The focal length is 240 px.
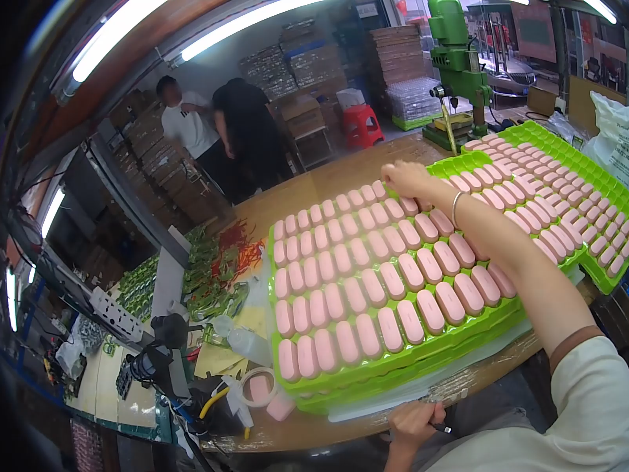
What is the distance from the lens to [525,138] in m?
0.51

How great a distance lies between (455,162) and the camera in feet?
1.65

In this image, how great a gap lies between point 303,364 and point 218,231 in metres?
0.73

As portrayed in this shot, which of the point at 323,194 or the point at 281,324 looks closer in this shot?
the point at 281,324

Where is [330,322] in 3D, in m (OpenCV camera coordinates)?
(0.021, 0.128, 0.345)

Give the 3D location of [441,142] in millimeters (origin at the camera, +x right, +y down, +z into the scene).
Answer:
(446, -344, 739)

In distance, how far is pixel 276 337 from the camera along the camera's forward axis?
1.204ft

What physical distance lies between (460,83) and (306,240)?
689 millimetres

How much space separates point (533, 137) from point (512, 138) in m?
0.09

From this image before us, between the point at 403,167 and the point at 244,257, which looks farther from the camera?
the point at 244,257

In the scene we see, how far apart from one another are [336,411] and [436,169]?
0.56 metres

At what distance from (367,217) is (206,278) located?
0.55 m

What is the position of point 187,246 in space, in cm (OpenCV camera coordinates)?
(-49.5, 3.7, 84.3)

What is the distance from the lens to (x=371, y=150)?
919 mm

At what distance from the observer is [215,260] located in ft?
2.52

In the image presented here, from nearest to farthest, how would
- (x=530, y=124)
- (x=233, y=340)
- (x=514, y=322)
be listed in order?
1. (x=514, y=322)
2. (x=233, y=340)
3. (x=530, y=124)

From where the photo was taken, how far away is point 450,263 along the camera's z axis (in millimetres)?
316

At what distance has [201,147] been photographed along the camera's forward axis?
2146mm

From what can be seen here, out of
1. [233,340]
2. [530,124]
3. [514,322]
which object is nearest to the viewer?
[514,322]

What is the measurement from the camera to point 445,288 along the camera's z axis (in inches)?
11.53

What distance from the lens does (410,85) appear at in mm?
2401

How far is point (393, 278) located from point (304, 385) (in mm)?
205
